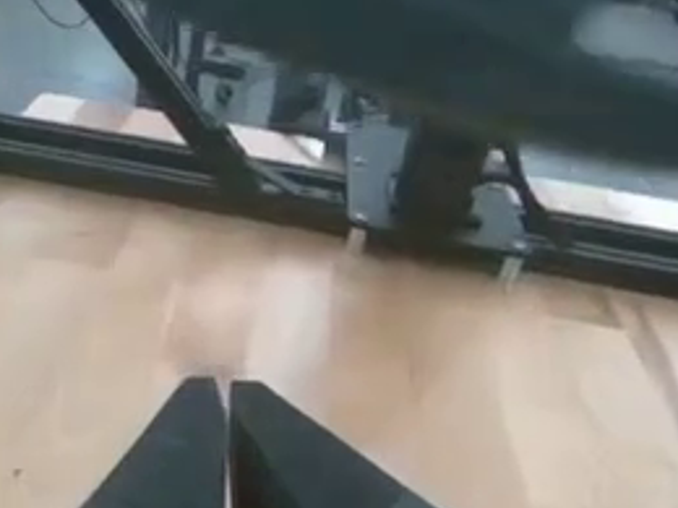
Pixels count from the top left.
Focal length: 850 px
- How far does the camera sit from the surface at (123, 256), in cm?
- 53.3 cm
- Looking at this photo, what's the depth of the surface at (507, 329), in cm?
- 56.0 cm
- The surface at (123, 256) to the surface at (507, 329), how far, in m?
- 0.243 m
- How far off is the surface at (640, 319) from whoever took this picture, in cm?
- 61.3 cm
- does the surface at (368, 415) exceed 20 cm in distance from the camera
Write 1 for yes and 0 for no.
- 1
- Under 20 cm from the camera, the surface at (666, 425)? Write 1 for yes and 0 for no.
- 0
